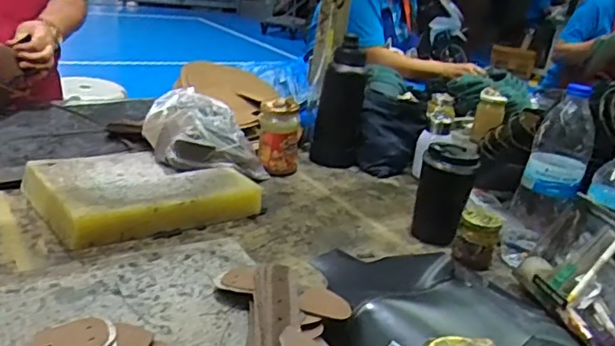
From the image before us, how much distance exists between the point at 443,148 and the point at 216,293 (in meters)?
0.42

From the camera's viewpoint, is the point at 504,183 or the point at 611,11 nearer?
the point at 504,183

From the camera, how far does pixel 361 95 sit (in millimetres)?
1096

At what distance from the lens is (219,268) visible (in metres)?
0.64

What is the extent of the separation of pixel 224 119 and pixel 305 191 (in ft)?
0.68

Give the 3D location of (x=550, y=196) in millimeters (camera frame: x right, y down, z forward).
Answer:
(345, 33, 794)

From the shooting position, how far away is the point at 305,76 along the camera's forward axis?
4.216 feet

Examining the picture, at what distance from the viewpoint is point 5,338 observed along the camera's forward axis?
0.49 meters

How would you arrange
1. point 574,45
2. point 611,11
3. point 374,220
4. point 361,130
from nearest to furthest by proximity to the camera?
point 374,220
point 361,130
point 611,11
point 574,45

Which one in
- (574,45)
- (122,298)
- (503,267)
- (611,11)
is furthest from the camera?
(574,45)

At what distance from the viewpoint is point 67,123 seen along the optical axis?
41.52 inches

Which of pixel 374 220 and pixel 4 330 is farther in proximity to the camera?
pixel 374 220

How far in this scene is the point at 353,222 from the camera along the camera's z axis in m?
0.91

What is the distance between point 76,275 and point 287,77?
0.79 metres

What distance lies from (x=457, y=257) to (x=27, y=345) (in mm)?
576

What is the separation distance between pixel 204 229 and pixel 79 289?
0.28 metres

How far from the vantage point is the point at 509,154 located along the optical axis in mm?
901

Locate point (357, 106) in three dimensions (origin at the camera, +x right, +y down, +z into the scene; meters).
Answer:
(0.099, -0.132, 1.106)

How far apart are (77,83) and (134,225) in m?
1.42

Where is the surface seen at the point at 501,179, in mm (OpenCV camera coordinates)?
(328, 11, 943)

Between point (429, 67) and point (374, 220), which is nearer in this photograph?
point (374, 220)

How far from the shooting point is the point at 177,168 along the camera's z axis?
2.969 feet

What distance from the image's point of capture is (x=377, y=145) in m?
1.11
